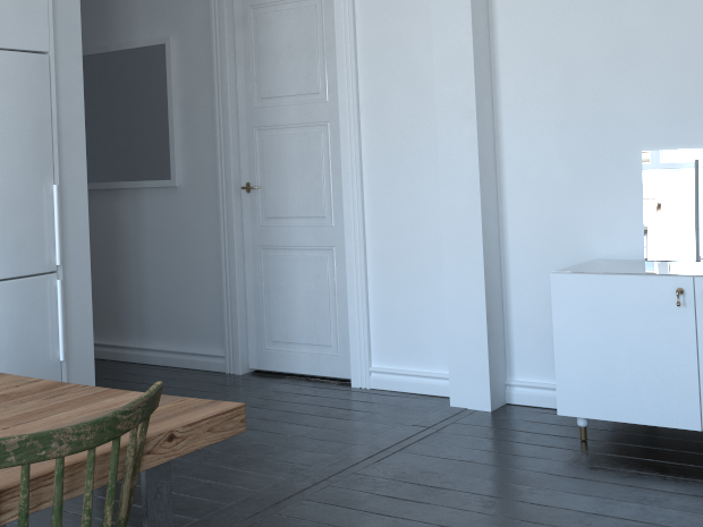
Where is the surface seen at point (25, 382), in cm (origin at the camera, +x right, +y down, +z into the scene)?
(-85, 31, 263)

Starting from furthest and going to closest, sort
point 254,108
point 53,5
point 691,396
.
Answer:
1. point 254,108
2. point 53,5
3. point 691,396

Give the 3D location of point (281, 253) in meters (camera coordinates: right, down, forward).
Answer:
(-0.42, -0.06, 5.97)

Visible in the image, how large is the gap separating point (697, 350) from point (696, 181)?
0.85 metres

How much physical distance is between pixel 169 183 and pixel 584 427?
3.07 meters

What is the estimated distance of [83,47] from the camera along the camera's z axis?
6650mm

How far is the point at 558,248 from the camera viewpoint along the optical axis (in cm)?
495

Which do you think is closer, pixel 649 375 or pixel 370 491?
pixel 370 491

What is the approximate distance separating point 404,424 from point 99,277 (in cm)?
281

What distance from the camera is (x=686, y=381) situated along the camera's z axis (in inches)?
163

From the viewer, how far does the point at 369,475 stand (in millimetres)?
4115

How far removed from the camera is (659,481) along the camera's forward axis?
154 inches

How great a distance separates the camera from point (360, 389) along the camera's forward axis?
5.62m

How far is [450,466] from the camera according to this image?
165 inches

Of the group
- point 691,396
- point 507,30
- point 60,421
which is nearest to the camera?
point 60,421

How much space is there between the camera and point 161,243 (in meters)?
6.42

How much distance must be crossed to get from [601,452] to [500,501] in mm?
741

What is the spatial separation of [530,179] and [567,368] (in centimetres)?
104

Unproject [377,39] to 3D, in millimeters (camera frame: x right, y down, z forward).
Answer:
(141, -1227, 5376)

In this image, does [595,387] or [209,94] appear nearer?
[595,387]

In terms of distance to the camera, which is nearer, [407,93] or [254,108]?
[407,93]

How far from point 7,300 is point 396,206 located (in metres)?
2.12

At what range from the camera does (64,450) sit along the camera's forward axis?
175 cm
